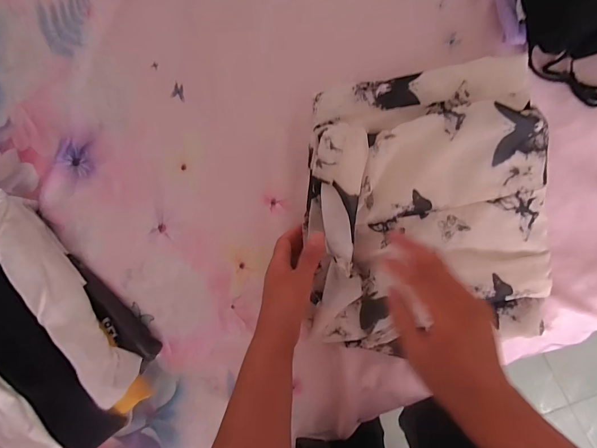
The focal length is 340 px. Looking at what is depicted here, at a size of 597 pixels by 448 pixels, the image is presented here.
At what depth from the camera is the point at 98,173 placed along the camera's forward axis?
49.3 cm

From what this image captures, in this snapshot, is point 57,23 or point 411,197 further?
point 57,23

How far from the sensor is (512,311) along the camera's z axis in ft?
1.25

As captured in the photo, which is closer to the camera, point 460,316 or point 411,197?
point 460,316

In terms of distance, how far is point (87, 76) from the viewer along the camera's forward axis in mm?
483

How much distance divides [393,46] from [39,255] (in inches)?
21.64

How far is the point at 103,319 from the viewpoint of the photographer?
0.49 metres

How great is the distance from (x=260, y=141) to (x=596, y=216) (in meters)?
0.43

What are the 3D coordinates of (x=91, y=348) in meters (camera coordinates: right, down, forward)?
(-0.272, 0.164, 0.453)

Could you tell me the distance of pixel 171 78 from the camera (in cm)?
46.8

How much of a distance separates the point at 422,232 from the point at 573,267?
0.20 m

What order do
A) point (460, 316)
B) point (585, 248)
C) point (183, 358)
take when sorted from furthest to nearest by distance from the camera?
point (183, 358) → point (585, 248) → point (460, 316)

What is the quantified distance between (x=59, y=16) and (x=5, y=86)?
0.14 meters

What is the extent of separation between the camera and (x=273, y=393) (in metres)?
0.30

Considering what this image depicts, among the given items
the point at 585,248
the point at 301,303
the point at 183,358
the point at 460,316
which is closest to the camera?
the point at 460,316

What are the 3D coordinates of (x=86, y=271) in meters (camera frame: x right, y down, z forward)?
(-0.307, 0.069, 0.500)

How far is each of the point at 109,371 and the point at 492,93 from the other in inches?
22.40

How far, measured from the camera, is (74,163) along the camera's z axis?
0.50m

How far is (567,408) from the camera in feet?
3.02

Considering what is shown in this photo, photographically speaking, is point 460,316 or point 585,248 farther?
point 585,248

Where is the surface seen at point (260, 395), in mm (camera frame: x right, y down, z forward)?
(-33, 152, 300)

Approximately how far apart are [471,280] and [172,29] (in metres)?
0.50

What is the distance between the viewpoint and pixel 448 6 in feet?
1.30
